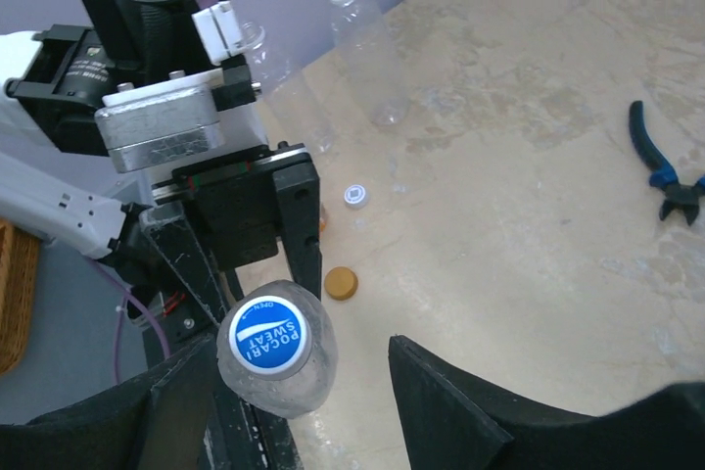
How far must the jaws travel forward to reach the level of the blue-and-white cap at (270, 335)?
Approx. 0.8cm

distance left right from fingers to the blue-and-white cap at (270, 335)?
Left by 1.2cm

